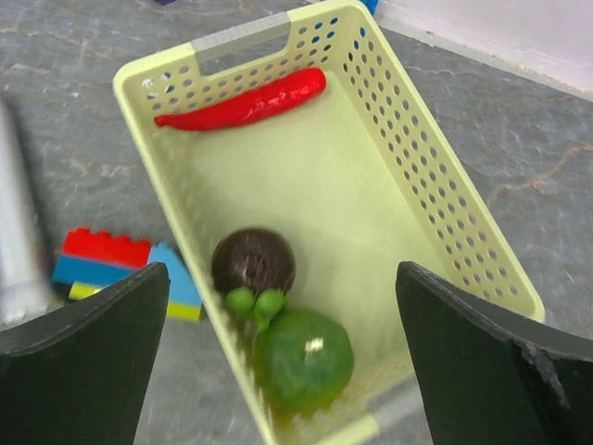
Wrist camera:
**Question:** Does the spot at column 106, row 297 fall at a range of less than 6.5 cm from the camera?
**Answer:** Nope

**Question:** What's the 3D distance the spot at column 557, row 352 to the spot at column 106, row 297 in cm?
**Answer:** 10.1 cm

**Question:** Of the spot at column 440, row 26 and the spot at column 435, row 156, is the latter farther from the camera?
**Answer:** Nope

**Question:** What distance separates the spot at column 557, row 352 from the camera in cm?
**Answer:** 6.8 cm

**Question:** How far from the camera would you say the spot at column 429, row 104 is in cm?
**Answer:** 41.3 cm

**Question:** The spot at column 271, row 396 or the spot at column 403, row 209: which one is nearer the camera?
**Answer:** The spot at column 271, row 396

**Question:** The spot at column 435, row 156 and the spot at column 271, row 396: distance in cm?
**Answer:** 21.8 cm

